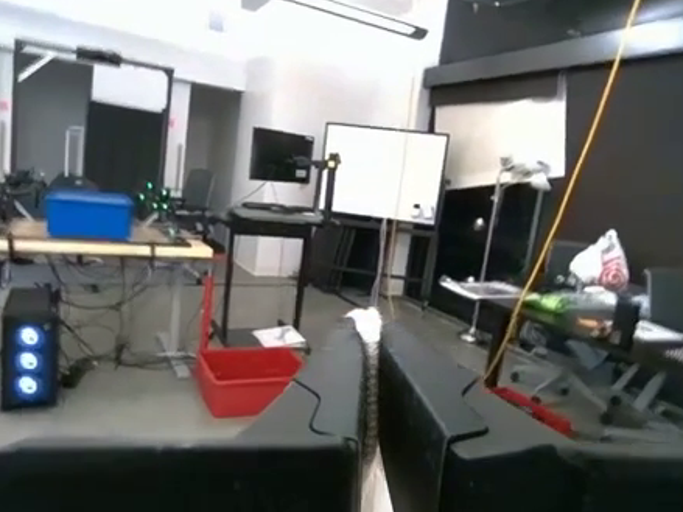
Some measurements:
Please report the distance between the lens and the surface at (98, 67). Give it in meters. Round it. ~3.27 meters
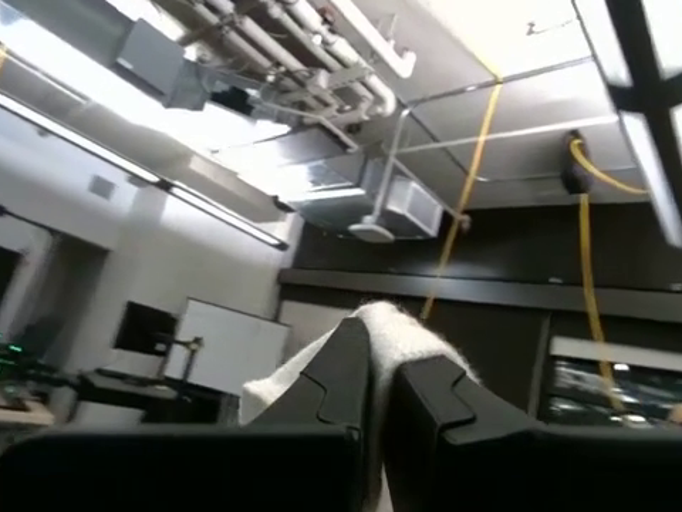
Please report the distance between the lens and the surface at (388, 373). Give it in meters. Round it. ~0.08 meters
